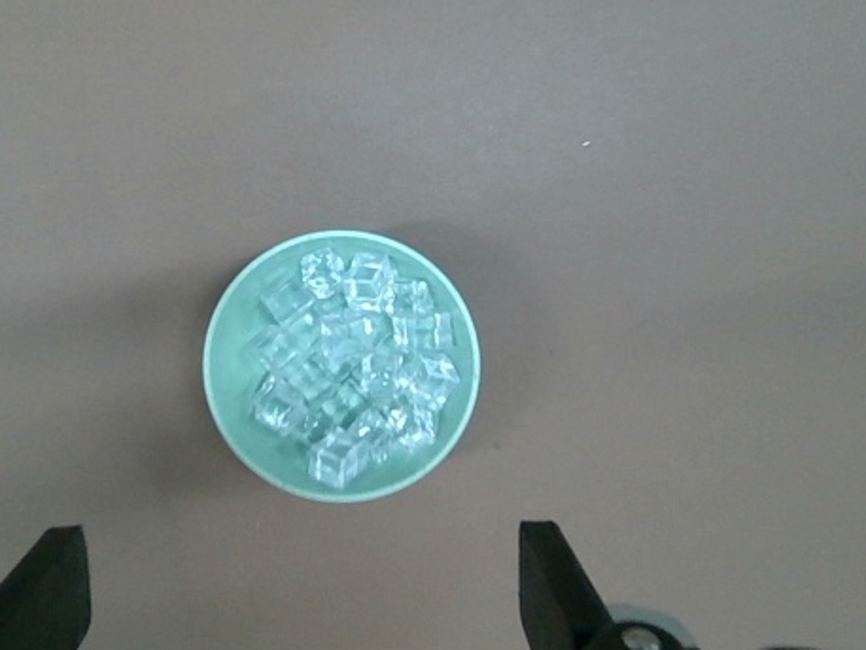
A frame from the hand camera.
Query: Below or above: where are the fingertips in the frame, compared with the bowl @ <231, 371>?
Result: Below.
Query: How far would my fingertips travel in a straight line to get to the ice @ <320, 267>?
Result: 20.7 centimetres.
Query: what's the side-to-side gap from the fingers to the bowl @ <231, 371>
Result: 4.7 centimetres left.
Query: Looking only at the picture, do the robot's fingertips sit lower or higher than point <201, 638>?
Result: Higher.
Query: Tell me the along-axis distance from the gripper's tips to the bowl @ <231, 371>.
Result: 19.8 centimetres.
